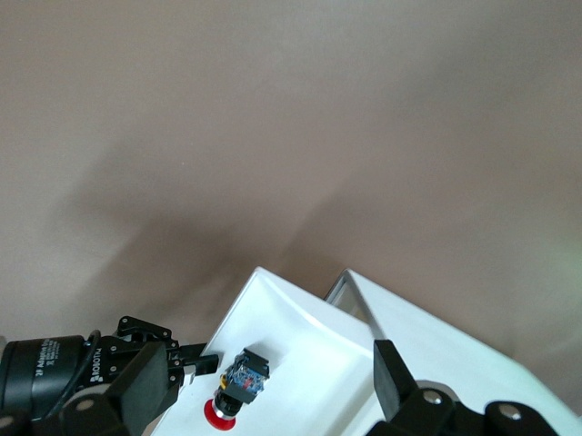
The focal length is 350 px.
### What's the z-distance of the point at (300, 341) from the camera?
391 mm

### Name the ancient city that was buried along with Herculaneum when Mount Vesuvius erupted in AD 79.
Pompeii was buried along with Herculaneum in that eruption.

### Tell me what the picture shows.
Black gripper parts are at the bottom edge near white box-like containers, one holding a red-capped push-button component, against a plain beige-grey surface.

### For the log: distance between the button at (238, 381) and the point at (300, 341)?
78 mm

### Has the button at (238, 381) got more than 600 mm of space between it and the camera? Yes or no?
no

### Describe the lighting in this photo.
The lighting is fairly soft and dim, with blurry shadows falling across the plain surface.

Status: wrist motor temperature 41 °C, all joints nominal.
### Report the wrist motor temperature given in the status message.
The wrist motor temperature is 41 °C.

